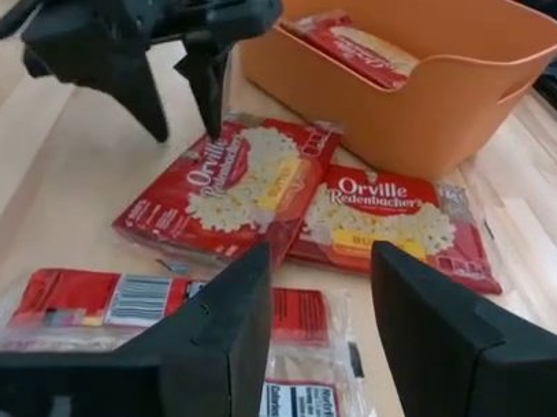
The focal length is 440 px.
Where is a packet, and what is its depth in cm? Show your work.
Pixel: (371, 205)
Opposite edges: (308, 212), (481, 240)
Size in the image = √((481 - 308)² + (240 - 212)²) = 175 px
Actual size ≈ 12.3 cm
Distance = focal length × actual size / size in the image = 440 × 12.3 / 175 = 30.9 cm
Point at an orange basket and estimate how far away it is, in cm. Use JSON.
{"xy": [483, 41], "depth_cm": 43.1}
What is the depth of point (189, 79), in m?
0.302
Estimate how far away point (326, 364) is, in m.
0.219
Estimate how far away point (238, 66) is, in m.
0.477
